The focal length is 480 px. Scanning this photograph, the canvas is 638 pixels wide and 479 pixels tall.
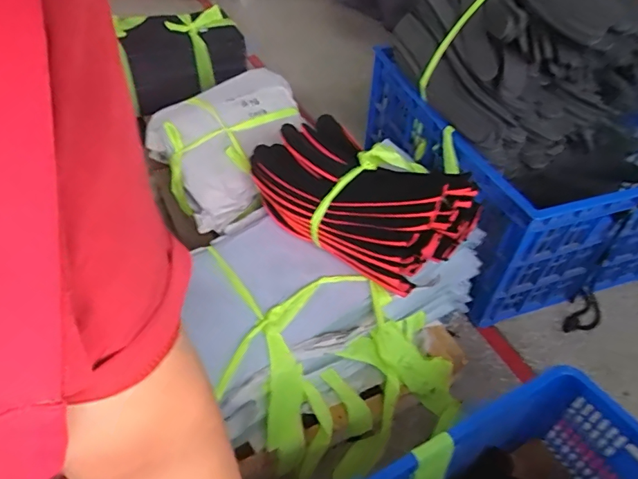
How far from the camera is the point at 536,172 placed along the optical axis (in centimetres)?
137.3

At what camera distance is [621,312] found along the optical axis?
1363 mm

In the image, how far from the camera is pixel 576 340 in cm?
123.6

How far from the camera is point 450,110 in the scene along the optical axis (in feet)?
4.098

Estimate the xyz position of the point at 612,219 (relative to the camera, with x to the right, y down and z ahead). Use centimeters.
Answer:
(67.9, -4.7, 111.1)

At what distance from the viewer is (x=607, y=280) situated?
1371 millimetres

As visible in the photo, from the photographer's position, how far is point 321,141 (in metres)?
1.119

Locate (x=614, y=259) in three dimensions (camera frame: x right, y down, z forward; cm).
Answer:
(79.5, 5.3, 129.1)

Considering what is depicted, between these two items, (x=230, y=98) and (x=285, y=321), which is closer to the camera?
(x=285, y=321)

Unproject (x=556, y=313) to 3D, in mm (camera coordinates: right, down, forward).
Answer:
(661, 205, 1336)

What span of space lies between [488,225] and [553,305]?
1.324ft

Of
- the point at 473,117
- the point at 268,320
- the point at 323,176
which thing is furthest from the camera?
the point at 473,117

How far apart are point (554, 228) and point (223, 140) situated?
0.810 meters

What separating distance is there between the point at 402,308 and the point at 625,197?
0.545m

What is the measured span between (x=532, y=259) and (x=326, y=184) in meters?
0.519

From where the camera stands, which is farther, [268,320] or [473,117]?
[473,117]

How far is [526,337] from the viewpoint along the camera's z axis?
1267 mm

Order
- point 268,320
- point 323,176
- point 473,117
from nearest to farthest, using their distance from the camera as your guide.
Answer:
point 268,320, point 323,176, point 473,117

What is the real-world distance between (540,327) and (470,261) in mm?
329

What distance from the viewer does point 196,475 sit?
0.254 m

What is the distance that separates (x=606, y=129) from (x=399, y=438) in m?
0.989

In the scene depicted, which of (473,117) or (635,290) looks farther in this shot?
(635,290)

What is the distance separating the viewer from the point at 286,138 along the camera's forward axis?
1.109 meters
